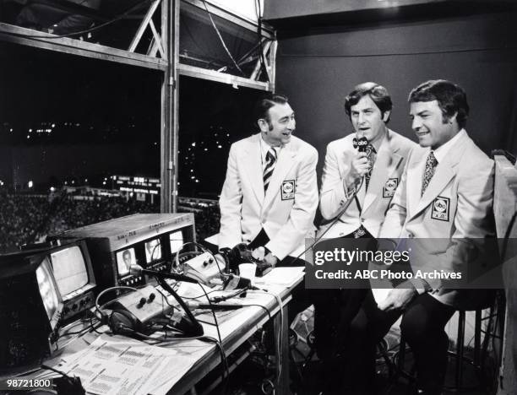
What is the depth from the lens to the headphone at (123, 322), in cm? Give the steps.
Opposite edges: (107, 322), (135, 322)
Actual size parallel to the image plane: about 11.2 cm
Size in pixels = 135 - 107 = 28 px
Focal length: about 390 px
Distance from the camera = focal length * actual size / size in pixels = 390 * 11.2 / 28 = 156.0 cm
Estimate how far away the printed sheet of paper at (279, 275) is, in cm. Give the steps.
Opposite edges: (255, 278), (302, 277)
Actual size parallel to the image plane: about 27.5 cm
Size in pixels = sqrt((302 - 255)^2 + (278 - 277)^2) = 47 px
Distance from the camera = focal length * actual size / size in pixels = 390 * 27.5 / 47 = 228.2 cm
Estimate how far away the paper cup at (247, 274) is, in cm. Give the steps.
Opposite edges: (251, 263), (251, 284)
Actual size parallel to the image plane: about 12.5 cm
Size in pixels = 284 - 263 = 21 px
Distance from the camera = focal length * actual size / size in pixels = 390 * 12.5 / 21 = 232.1 cm
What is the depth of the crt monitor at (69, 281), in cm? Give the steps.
Opposite edges: (66, 243), (80, 315)
Actual size parallel to the image plane: about 30.9 cm
Size in pixels = sqrt((80 - 66)^2 + (315 - 243)^2) = 73 px
Distance from the camera = focal length * actual size / size in pixels = 390 * 30.9 / 73 = 165.1 cm
